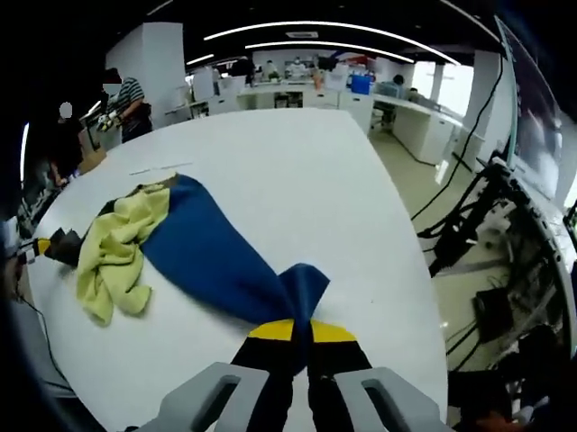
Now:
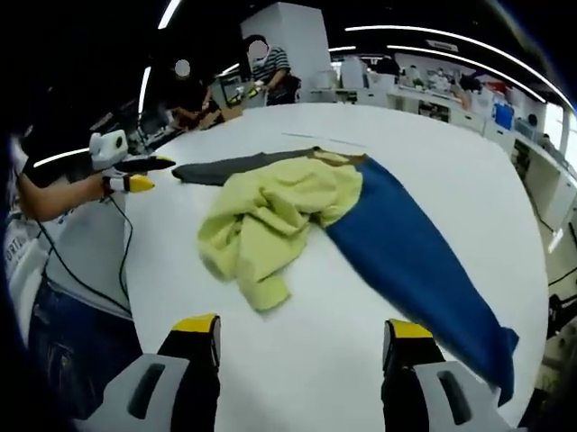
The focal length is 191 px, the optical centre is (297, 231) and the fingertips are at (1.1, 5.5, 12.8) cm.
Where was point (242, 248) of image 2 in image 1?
[107, 284]
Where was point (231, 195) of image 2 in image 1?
[85, 255]
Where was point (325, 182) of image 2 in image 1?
[143, 210]
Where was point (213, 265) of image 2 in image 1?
[96, 316]
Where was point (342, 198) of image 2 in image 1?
[155, 220]
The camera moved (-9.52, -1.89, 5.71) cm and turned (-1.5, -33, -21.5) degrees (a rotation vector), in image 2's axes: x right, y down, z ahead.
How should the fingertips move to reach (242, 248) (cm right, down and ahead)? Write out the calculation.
In image 1: (107, 284)
Lens distortion: too large to triangulate
Estimated depth ≈ 19.6 cm
Right of the camera ≈ -5.9 cm
Down from the camera ≈ 1.9 cm
From the fingertips = (right, down, depth) - fingertips = (-5.9, 1.9, 19.6) - (1.1, 5.5, 12.8) = (-7.0, -3.6, 6.8) cm
Between the fingers? no
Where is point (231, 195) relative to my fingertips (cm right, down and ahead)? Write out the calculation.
In image 1: (85, 255)
Lens distortion: too large to triangulate
Estimated depth ≈ 23.6 cm
Right of the camera ≈ -8.6 cm
Down from the camera ≈ -4.6 cm
From the fingertips = (right, down, depth) - fingertips = (-8.6, -4.6, 23.6) - (1.1, 5.5, 12.8) = (-9.7, -10.1, 10.8) cm
Between the fingers? no
